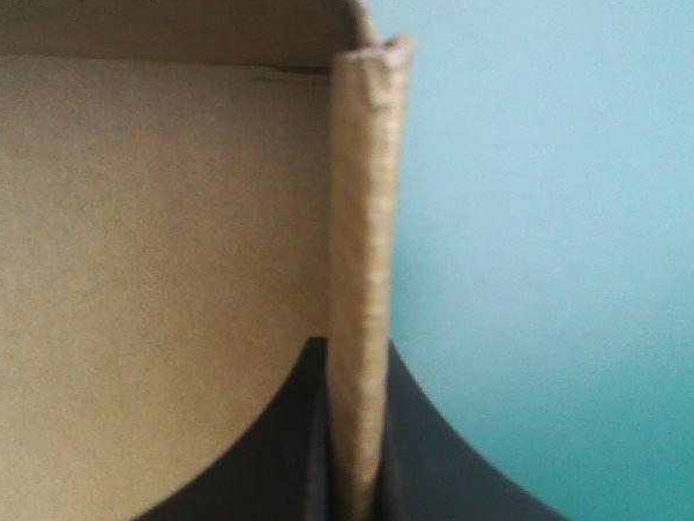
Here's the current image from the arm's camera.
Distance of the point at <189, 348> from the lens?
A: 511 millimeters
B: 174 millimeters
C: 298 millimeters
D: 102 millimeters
B
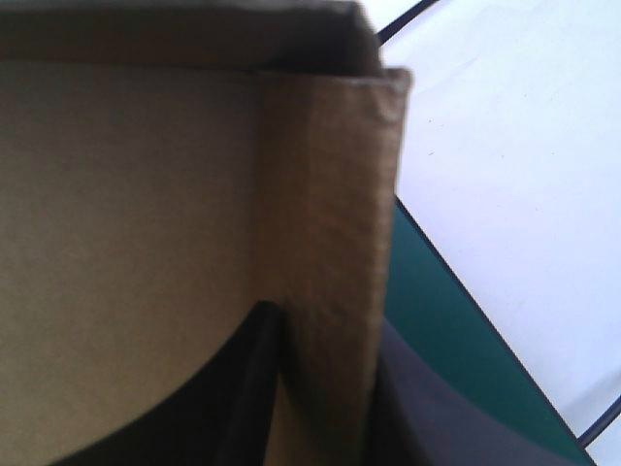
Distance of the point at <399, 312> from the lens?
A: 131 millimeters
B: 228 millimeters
B
